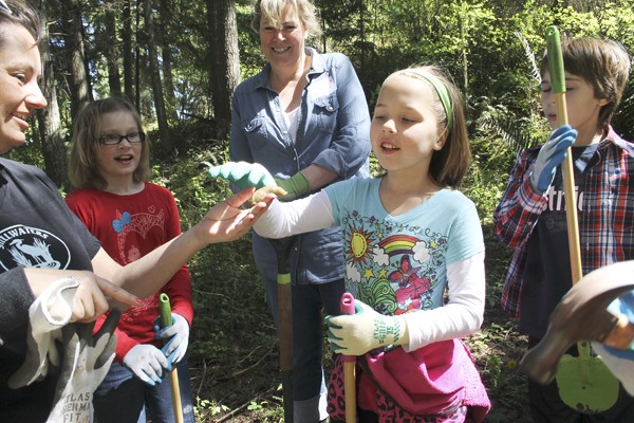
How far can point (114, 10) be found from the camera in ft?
32.4

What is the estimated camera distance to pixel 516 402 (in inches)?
131

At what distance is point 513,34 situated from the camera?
9422 mm

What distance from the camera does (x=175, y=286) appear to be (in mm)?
2498

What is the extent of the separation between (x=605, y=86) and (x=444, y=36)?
7.89m

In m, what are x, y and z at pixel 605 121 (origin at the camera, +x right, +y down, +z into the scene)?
(1.20, -0.37, 2.29)

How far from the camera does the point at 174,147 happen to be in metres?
11.3

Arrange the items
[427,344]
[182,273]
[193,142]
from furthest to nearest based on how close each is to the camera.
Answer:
[193,142] > [182,273] > [427,344]

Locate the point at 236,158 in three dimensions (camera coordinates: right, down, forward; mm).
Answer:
(-435, -287, 2971)

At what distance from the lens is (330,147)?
2785 mm

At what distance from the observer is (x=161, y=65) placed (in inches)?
602

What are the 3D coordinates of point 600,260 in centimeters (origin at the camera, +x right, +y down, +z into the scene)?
(112, 19, 218)

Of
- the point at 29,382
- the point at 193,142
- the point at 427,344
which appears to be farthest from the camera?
the point at 193,142

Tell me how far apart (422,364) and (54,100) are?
8.03m

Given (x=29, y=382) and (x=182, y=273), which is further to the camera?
(x=182, y=273)

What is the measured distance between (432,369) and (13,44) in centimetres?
162

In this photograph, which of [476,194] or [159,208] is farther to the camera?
[476,194]

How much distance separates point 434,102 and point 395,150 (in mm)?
230

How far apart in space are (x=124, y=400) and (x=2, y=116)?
1315 millimetres

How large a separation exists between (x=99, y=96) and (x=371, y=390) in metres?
18.6

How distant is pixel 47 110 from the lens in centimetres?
807

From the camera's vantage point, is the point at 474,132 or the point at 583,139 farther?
the point at 474,132

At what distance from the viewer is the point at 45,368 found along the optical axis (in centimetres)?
139
